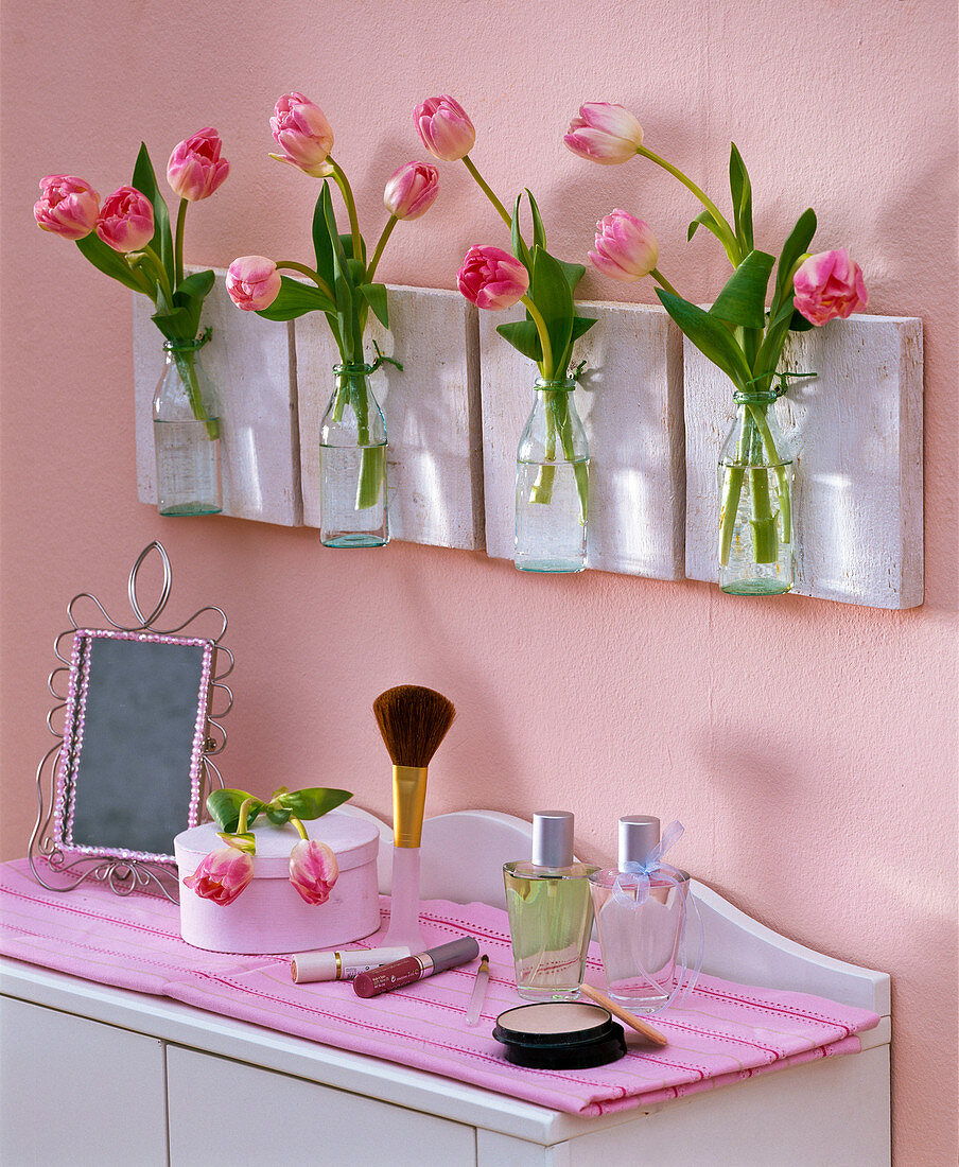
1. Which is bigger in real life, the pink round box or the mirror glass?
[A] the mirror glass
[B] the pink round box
A
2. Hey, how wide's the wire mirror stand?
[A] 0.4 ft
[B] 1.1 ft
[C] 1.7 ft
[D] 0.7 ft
A
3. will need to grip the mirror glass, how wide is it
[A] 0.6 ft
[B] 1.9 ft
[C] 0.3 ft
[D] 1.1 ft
C
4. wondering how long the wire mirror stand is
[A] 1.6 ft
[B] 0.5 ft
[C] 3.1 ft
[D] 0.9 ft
D
